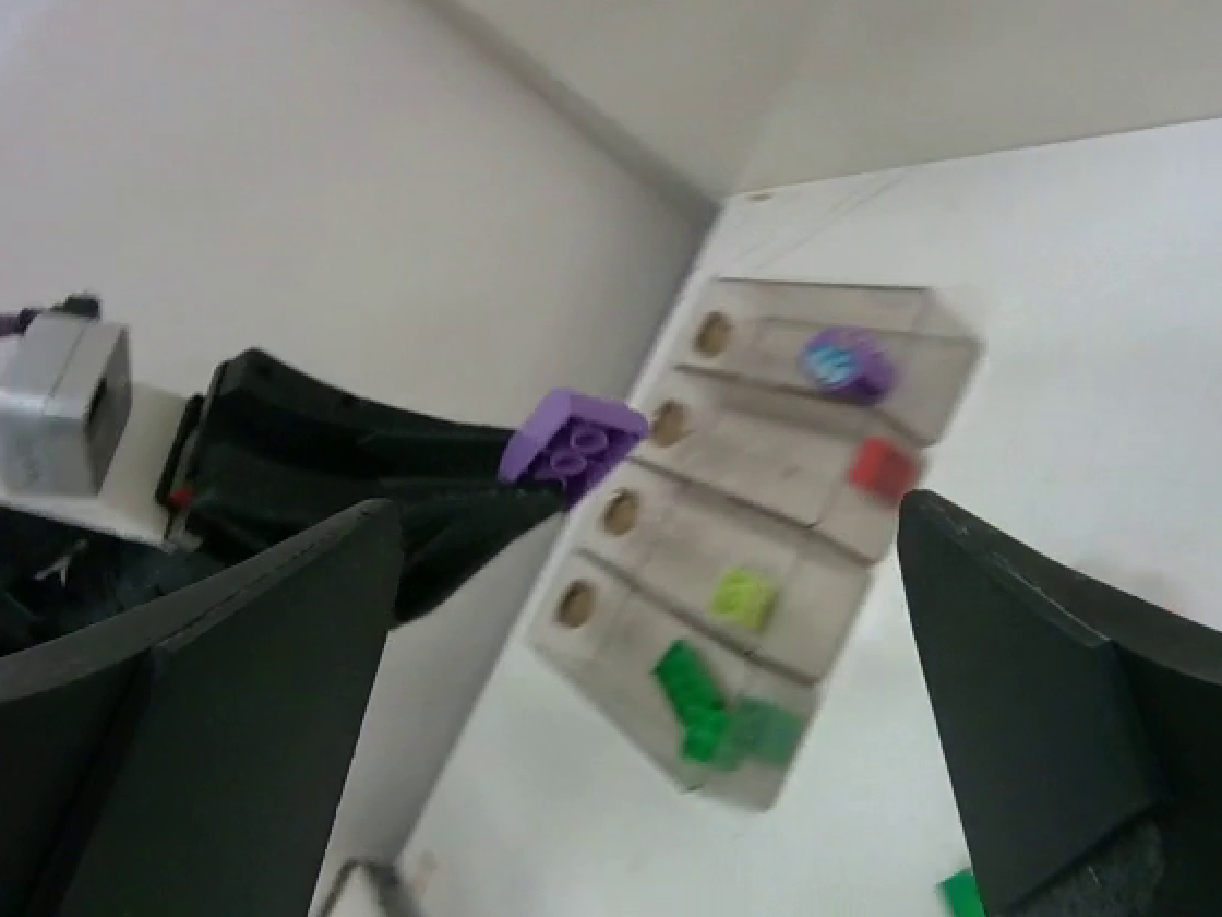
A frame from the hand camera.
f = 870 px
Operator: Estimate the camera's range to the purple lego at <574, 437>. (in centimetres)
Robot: 30.1 centimetres
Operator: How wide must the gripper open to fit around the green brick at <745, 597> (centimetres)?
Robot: 3.8 centimetres
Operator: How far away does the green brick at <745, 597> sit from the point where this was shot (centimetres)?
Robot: 55.0 centimetres
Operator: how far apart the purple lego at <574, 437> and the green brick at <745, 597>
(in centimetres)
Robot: 28.4 centimetres
